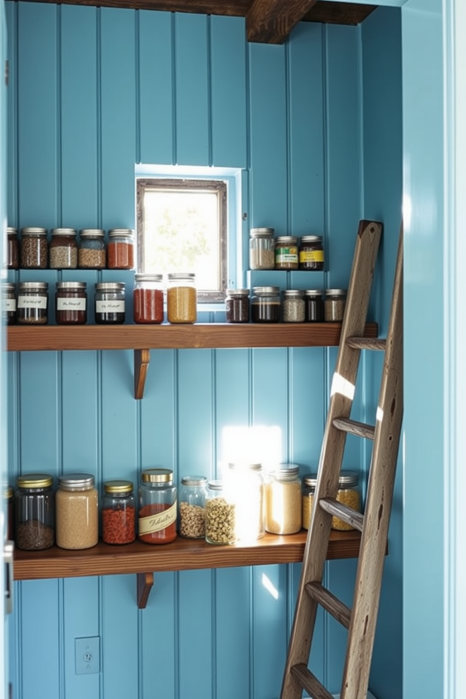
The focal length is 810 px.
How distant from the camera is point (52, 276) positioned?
235 centimetres

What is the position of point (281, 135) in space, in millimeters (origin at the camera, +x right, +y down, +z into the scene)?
(152, -668, 2527)

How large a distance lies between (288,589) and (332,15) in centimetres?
180

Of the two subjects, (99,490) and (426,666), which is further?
(99,490)

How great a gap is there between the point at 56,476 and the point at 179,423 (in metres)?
0.40

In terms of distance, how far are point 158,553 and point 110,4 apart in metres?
1.59

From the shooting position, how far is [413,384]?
157cm

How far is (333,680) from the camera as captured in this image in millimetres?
2607

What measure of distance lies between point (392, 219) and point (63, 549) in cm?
134

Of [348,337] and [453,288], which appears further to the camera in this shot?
[348,337]

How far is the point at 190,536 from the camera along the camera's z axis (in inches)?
93.3

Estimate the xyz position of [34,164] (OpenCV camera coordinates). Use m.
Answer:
(-0.57, -0.54, 2.35)

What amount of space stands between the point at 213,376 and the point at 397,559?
2.55 ft

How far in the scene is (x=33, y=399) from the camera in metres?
2.37

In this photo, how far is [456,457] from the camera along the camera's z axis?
144cm

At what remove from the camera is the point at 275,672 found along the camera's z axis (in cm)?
257

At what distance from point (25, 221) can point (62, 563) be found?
97cm

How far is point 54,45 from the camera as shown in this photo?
2355 mm

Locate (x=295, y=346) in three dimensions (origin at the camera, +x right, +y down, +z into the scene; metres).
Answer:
(0.18, -0.01, 2.38)

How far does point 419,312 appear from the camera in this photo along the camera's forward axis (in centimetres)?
154
